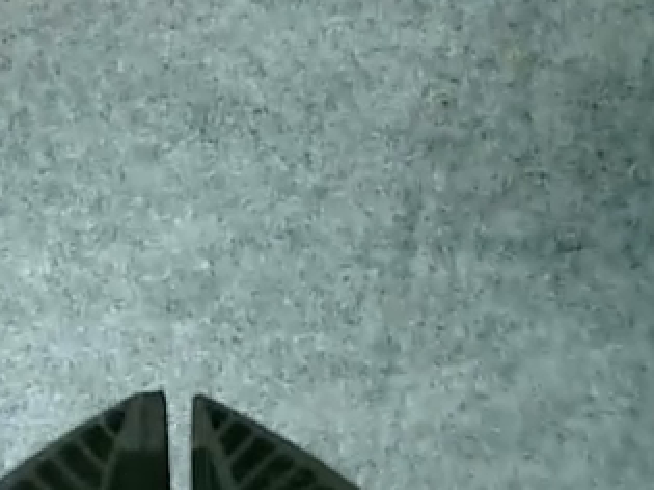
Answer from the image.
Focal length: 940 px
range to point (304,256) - 0.27 m
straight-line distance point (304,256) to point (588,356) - 0.08 m
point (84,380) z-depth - 0.28 m
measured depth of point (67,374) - 0.28 m
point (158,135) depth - 0.28 m
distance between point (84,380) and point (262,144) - 0.09 m
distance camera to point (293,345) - 0.27 m
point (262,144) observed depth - 0.28 m
